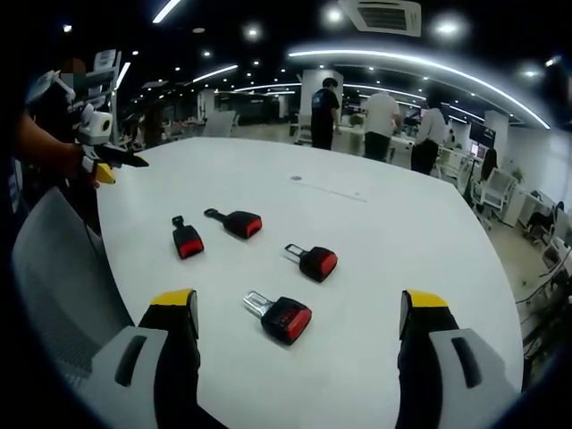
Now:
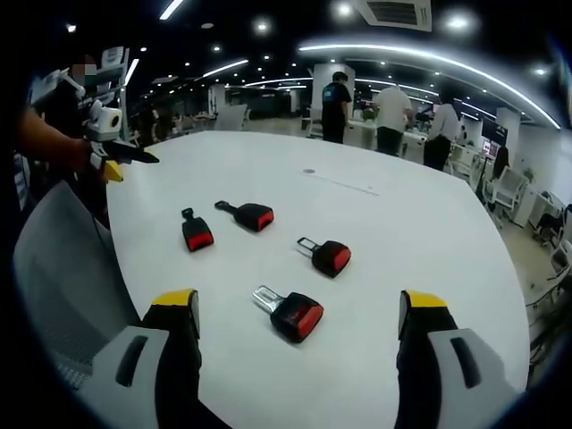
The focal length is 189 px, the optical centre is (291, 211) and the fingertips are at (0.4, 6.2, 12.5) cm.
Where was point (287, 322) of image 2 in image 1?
[277, 325]
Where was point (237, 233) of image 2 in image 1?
[226, 241]
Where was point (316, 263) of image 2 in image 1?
[304, 268]
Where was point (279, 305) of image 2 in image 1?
[269, 309]
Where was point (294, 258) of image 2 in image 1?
[282, 264]
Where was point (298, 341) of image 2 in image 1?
[289, 344]
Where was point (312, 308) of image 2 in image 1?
[301, 312]
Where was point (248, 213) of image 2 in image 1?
[236, 220]
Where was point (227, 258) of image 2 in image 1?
[217, 265]
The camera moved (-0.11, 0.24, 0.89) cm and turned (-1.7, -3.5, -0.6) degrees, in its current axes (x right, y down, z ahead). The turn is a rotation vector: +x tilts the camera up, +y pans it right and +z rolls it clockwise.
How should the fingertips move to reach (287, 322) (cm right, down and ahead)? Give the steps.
In image 1: (277, 325)
Lens distortion: too large to triangulate
Estimated depth: about 17.7 cm
Right of the camera: about -0.4 cm
Down from the camera: about 11.8 cm
Offset = (right, down, depth) - fingertips = (-0.4, 11.8, 17.7) - (0.4, 6.2, 12.5) = (-0.8, 5.6, 5.2) cm
Between the fingers? no
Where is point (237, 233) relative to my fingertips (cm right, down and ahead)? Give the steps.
In image 1: (226, 241)
Lens distortion: small
Corrected for the turn = (226, 241) rotated by (1.7, 3.5, 0.6) degrees = (239, 234)
Shift in x = 239 - 237 = 2 px, too small to triangulate
Estimated depth: about 34.6 cm
Right of the camera: about -10.2 cm
Down from the camera: about 4.2 cm
Offset = (right, down, depth) - fingertips = (-10.2, 4.2, 34.6) - (0.4, 6.2, 12.5) = (-10.6, -2.0, 22.1) cm
Between the fingers? no
